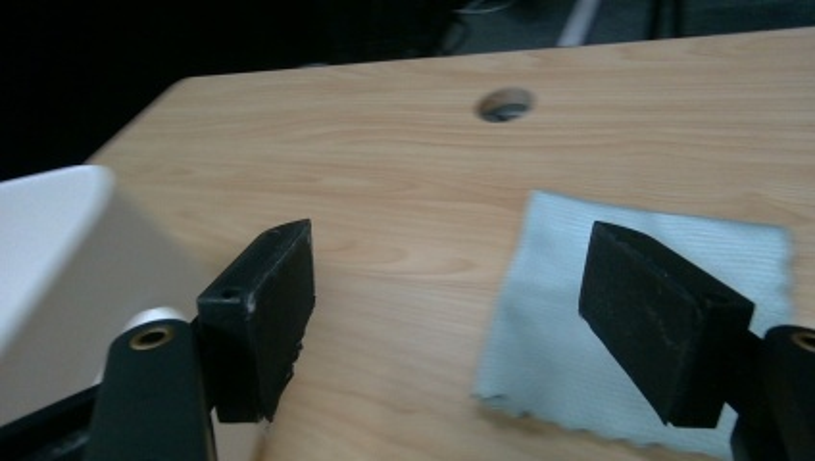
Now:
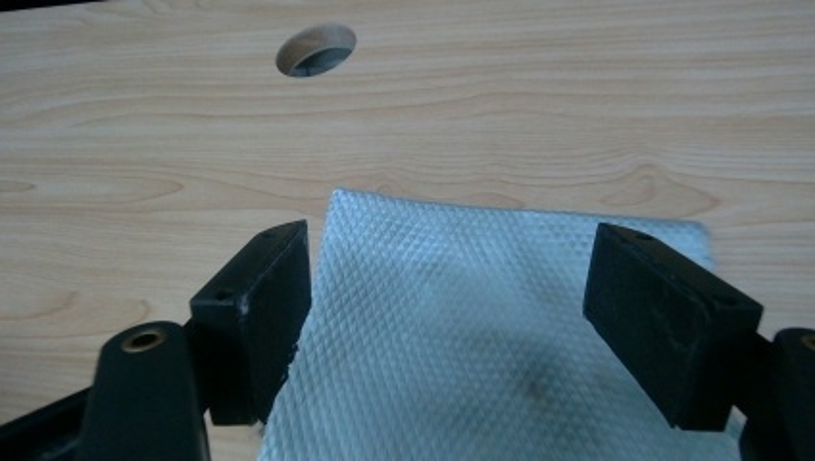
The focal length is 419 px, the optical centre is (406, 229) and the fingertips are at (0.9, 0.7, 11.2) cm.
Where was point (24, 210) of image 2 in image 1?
[315, 193]
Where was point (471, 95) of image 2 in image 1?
[622, 141]
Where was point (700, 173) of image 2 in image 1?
[794, 201]
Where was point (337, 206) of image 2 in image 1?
[536, 199]
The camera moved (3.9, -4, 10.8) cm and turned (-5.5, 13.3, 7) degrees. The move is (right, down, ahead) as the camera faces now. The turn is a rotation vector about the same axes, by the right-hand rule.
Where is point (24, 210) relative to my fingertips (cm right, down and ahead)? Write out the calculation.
Same point in image 1: (315, 193)
Lens distortion: small
With the camera's turn undone = (315, 193) rotated by (5.5, -13.3, -7) degrees = (197, 166)
Shift in x = 197 - 24 = 173 px
Pixels from centre = 197 - 406 = -209 px
Depth = (focal length * move right - pixels from centre * move ahead) / shift = (419 * 3.9 - (-209) * 10.8) / 173 = (1634.1 - (-2257.2)) / 173 = 3891.3 / 173 = 22.5 cm
Right of the camera ~ -20.8 cm
Down from the camera ~ -1.1 cm
Offset = (right, down, depth) - fingertips = (-20.8, -1.1, 22.5) - (0.9, 0.7, 11.2) = (-21.7, -1.8, 11.3) cm
If I closed now, would that point be between the fingertips? no
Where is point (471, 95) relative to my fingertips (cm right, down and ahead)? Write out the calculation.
Same point in image 1: (622, 141)
Lens distortion: small
With the camera's turn undone = (622, 141) rotated by (5.5, -13.3, -7) degrees = (501, 88)
Shift in x = 501 - 471 = 30 px
Pixels from centre = 501 - 406 = 95 px
Depth = (focal length * move right - pixels from centre * move ahead) / shift = (419 * 3.9 - 95 * 10.8) / 30 = (1634.1 - 1026) / 30 = 608.1 / 30 = 20.3 cm
Right of the camera = (x - centre x) * depth / focal length = (471 - 406) * 20.3 / 419 = 3.1 cm
Down from the camera = (y - centre y) * depth / focal length = (95 - 229) * 20.3 / 419 = -6.5 cm
Offset = (right, down, depth) - fingertips = (3.1, -6.5, 20.3) - (0.9, 0.7, 11.2) = (2.2, -7.2, 9.1) cm
If I closed now, would that point be between the fingertips? no
